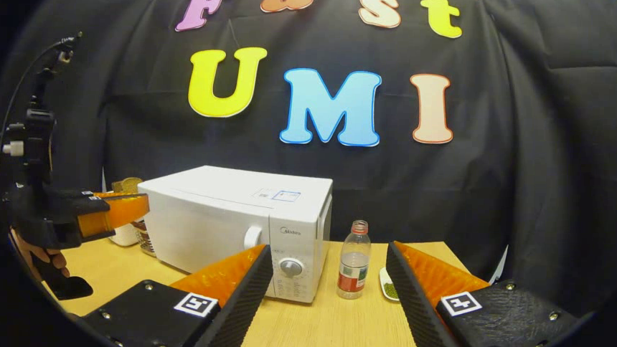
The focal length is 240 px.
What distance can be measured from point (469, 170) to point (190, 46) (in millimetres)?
1291

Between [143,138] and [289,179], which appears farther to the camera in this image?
[143,138]

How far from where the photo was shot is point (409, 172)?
0.768 metres

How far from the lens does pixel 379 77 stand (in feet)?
2.424

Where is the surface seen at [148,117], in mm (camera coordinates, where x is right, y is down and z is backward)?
(-724, -254, -816)

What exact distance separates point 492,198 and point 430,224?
0.941 ft

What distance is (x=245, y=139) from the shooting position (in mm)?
825

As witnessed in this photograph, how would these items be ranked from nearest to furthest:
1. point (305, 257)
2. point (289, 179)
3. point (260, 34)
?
point (305, 257)
point (289, 179)
point (260, 34)

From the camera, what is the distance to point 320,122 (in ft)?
2.581

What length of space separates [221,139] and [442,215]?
910 millimetres

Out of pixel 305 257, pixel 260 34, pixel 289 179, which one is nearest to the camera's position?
pixel 305 257

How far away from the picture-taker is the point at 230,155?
33.03 inches

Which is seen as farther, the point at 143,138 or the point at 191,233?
the point at 143,138

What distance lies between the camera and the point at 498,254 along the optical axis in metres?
0.682

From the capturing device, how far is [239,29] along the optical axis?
0.751m

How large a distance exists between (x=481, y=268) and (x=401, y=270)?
101.0cm

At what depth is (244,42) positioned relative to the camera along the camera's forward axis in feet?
2.501

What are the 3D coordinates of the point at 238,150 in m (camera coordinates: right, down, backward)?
(-0.265, -0.095, -0.833)

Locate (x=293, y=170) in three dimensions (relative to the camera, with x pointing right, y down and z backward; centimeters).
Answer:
(-5.3, -1.0, -82.7)

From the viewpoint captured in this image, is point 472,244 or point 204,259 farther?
point 472,244

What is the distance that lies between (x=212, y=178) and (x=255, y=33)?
0.687 meters

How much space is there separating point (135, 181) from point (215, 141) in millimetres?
364

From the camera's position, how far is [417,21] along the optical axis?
26.94 inches
